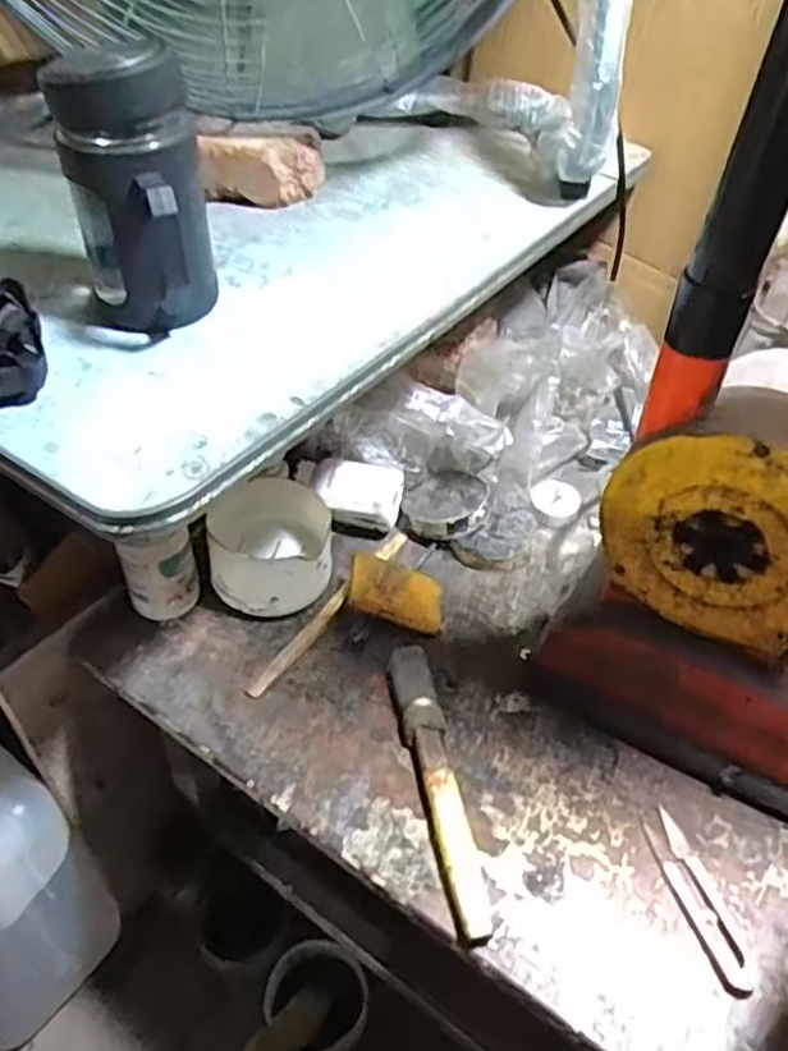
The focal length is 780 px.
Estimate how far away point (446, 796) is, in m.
0.476
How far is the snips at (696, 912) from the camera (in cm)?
44.7
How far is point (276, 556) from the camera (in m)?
0.560
